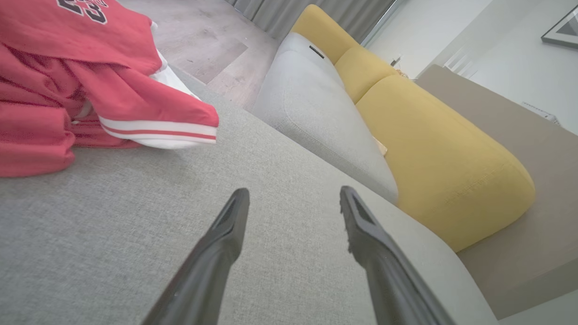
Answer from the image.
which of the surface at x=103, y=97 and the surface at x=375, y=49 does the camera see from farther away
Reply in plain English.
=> The surface at x=375, y=49, by depth.
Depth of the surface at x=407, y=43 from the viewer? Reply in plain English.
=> Estimated at 221.8 centimetres.
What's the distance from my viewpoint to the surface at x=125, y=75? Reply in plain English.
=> I'd say 19.4 centimetres.
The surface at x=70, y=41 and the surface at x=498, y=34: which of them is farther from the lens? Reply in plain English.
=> The surface at x=498, y=34 is deeper.
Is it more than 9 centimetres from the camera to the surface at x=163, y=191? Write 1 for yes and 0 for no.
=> 1
